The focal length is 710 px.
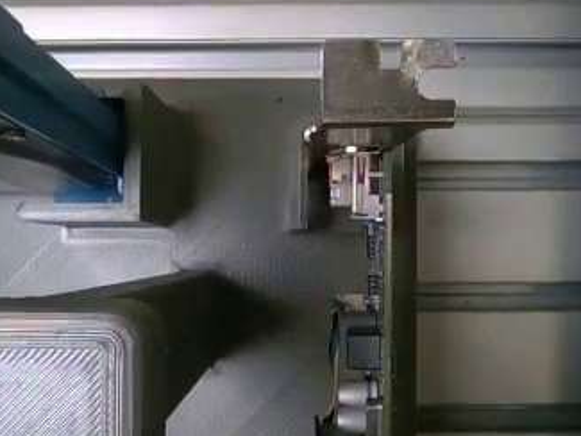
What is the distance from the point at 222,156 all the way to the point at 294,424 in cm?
8.8

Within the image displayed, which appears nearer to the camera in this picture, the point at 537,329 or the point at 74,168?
the point at 74,168

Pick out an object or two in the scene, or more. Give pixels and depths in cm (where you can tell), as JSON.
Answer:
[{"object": "grey ribbed post", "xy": [33, 417], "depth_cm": 8.2}, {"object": "gpu", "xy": [397, 301]}]

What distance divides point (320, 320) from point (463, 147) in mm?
73

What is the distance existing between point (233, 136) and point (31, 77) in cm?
10.1

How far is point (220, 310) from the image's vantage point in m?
0.222

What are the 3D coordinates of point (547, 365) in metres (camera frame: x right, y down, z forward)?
(0.084, 0.048, 0.226)

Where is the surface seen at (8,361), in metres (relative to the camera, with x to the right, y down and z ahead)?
(-0.033, 0.017, 0.082)

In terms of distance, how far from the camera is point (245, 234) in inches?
8.81

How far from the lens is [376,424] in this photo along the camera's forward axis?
0.139 meters

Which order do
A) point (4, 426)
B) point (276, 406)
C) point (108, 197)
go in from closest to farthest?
point (4, 426), point (108, 197), point (276, 406)

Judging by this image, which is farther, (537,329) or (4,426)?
(537,329)

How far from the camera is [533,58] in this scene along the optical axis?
0.231 metres

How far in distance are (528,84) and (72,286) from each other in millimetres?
161

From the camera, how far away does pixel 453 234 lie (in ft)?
0.752

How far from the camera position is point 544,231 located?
0.750ft

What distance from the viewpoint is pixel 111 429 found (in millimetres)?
82

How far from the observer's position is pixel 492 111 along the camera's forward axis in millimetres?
231
